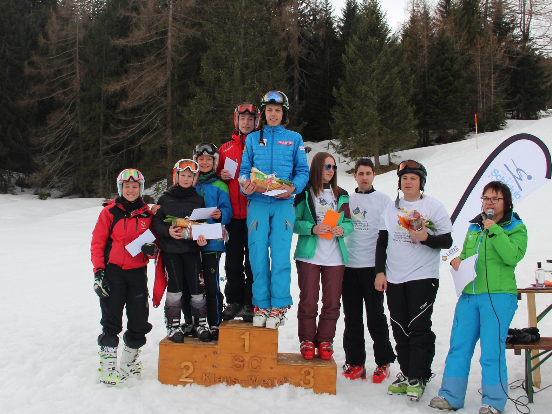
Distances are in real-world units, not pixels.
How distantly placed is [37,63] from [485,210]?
27212mm

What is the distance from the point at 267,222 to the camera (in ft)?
12.2

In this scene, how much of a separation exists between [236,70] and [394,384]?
1545cm

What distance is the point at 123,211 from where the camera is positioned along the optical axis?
381 cm

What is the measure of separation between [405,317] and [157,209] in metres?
2.44

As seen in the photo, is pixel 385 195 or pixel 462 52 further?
pixel 462 52

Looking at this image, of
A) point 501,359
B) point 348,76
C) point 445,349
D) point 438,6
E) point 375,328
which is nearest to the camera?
point 501,359

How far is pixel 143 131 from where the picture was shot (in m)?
22.5

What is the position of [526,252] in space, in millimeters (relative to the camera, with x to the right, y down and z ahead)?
(4519, 822, 7557)

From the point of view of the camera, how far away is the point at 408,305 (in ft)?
12.0

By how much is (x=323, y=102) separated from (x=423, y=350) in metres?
26.7

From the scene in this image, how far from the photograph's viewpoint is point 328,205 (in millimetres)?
3988

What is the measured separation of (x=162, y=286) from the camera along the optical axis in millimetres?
3873

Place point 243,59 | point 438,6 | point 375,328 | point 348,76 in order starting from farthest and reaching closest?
point 438,6
point 348,76
point 243,59
point 375,328

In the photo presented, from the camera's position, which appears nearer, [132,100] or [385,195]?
[385,195]

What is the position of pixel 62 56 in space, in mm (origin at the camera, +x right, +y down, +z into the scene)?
(-12662, -8920, 24911)

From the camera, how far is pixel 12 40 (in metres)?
23.6

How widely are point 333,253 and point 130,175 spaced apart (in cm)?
198

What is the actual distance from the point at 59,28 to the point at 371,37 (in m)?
18.3

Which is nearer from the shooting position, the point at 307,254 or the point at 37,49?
the point at 307,254

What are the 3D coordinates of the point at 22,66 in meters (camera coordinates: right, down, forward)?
(-14.57, -8.10, 24.13)

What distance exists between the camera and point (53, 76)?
24.7 meters

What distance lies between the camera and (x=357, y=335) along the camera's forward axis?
13.0 ft
